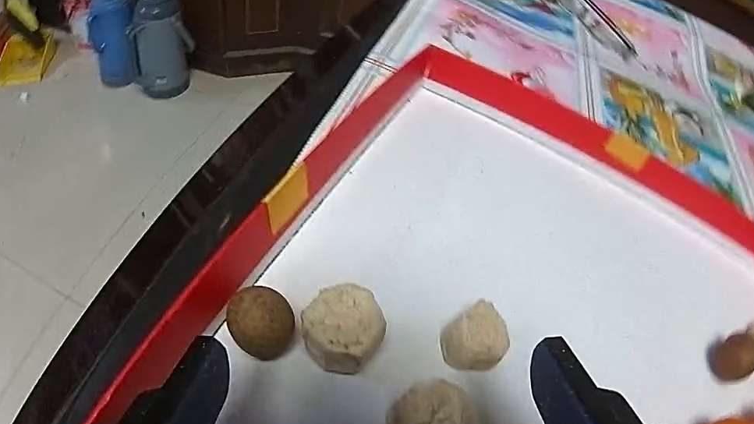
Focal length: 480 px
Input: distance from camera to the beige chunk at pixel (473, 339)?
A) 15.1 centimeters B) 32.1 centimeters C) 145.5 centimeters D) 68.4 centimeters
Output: A
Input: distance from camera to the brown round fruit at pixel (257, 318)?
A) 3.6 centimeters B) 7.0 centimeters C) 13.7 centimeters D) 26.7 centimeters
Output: C
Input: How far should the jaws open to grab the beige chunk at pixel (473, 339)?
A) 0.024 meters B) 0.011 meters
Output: A
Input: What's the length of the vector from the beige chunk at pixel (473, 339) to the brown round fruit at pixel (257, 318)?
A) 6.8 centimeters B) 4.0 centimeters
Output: A
